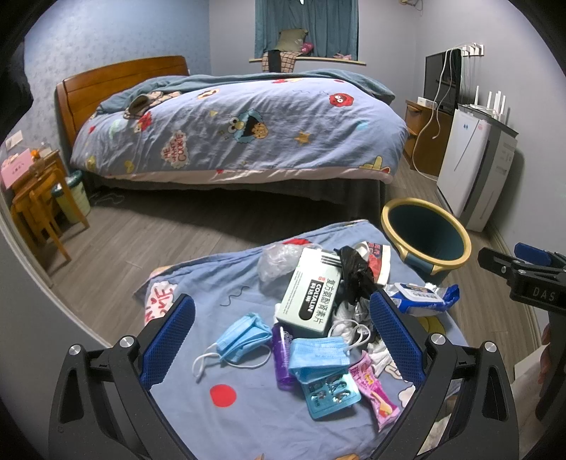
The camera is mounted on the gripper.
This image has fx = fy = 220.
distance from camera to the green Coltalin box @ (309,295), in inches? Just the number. 12.0
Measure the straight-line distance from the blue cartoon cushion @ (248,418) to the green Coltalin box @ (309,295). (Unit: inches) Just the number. 7.8
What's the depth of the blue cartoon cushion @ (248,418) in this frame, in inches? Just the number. 8.0
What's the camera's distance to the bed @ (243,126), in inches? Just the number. 26.1
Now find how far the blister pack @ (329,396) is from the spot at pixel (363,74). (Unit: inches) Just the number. 127.6
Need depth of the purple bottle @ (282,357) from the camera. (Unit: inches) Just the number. 10.2
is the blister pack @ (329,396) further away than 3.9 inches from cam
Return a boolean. True
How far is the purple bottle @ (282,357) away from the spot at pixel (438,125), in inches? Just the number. 63.2
